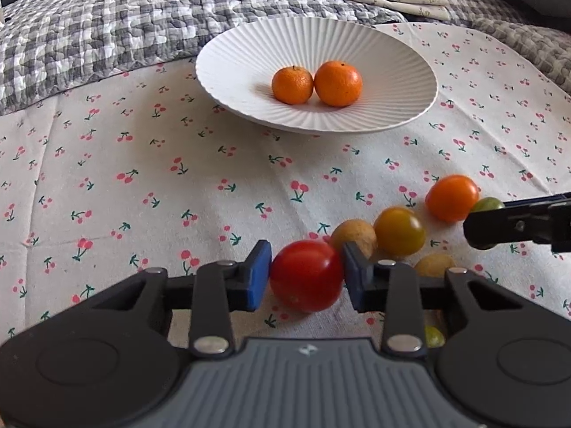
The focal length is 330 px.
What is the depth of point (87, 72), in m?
0.289
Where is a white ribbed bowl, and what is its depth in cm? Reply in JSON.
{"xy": [236, 66], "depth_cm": 29.0}
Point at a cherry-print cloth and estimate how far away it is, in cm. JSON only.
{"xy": [118, 175], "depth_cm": 21.7}
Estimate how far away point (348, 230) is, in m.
0.175
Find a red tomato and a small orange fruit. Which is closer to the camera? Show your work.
Red tomato: pixel (307, 269), depth ≈ 13.0 cm
Small orange fruit: pixel (337, 80), depth ≈ 26.7 cm
Compare the depths: 13.0 < 26.7
Closer: red tomato
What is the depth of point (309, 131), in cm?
20.4
